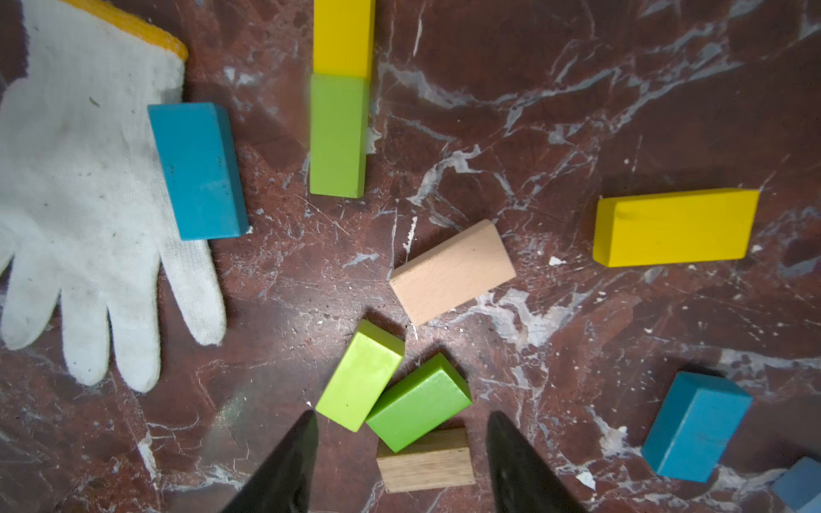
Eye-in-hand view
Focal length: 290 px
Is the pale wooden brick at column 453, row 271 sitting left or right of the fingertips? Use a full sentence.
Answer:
The lateral correction needed for the pale wooden brick at column 453, row 271 is to the right.
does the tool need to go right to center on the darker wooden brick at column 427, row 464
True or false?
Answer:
True.
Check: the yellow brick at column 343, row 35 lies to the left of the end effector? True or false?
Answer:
True.
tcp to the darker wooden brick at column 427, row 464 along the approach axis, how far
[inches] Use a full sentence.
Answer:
Counting only the direction the gripper points, the darker wooden brick at column 427, row 464 is ahead of the jaw tips by 1.8 in.
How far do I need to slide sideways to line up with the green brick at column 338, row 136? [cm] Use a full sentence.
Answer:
The horizontal offset in the image from the tool tip to the green brick at column 338, row 136 is 3.1 cm left.
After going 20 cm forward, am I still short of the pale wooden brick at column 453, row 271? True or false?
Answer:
False.
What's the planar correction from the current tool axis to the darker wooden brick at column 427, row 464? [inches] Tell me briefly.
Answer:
You'd move 0.6 in right and 4.0 in down.
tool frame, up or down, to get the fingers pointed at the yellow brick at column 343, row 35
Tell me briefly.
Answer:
The gripper should go up.
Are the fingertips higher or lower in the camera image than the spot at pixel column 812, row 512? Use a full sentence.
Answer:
The fingertips are higher in the camera image.
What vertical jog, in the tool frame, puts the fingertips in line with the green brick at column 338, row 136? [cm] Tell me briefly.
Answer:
It's 7.5 cm up in the gripper's frame.
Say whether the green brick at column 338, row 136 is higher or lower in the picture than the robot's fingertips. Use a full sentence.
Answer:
The green brick at column 338, row 136 is higher in the picture.
